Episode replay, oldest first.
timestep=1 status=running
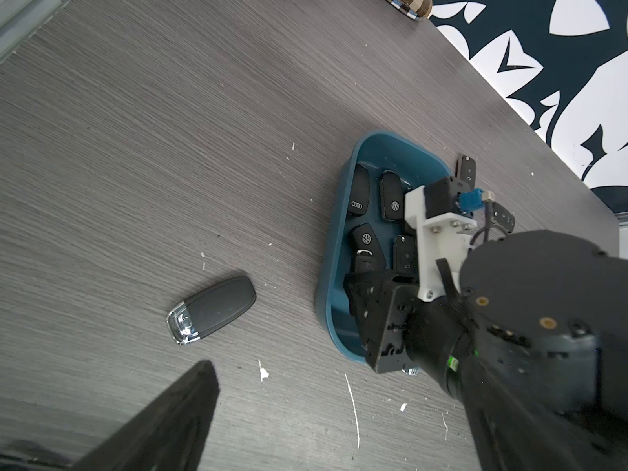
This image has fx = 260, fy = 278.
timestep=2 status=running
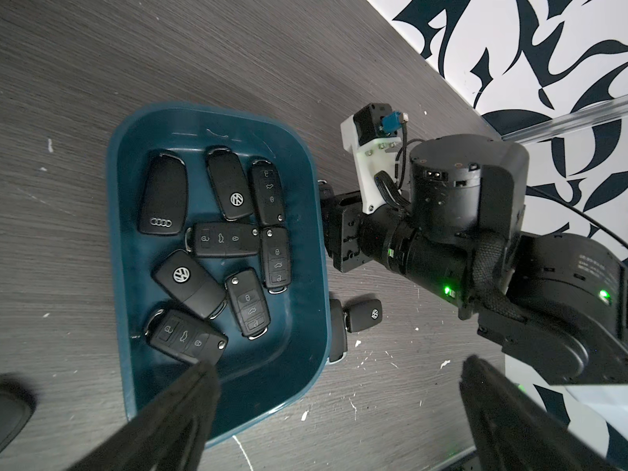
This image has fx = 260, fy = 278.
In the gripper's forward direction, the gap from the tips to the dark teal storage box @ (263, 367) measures 12.2 centimeters.
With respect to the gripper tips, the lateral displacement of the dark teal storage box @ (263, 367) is 7.6 centimeters to the left.
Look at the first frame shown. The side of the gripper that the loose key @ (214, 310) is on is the left.
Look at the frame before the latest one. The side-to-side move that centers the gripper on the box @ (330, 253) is 0.5 centimeters to the left.
